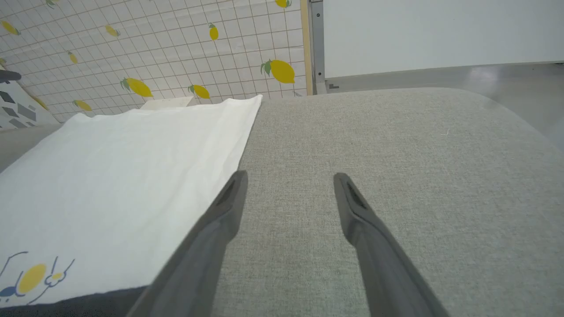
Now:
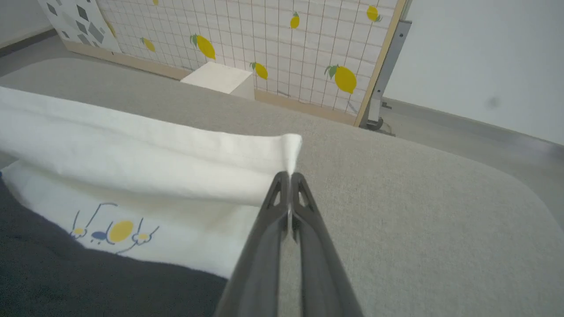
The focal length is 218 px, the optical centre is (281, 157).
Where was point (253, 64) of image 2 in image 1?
[191, 88]
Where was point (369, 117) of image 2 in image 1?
hidden
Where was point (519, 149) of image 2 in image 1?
[467, 82]
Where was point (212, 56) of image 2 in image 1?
[149, 94]
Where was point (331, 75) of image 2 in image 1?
[268, 72]
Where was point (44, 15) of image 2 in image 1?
out of view
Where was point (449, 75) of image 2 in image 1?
[376, 37]
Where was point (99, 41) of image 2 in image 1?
[33, 119]
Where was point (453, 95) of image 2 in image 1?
[387, 54]
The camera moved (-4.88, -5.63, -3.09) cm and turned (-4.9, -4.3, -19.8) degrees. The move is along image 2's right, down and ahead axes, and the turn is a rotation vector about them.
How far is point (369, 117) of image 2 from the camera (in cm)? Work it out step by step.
In image 1: hidden, so can't triangulate
Estimated depth ≈ 79.1 cm
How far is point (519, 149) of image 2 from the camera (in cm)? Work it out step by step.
In image 1: (467, 82)
Lens distortion: too large to triangulate
Estimated depth ≈ 78.3 cm
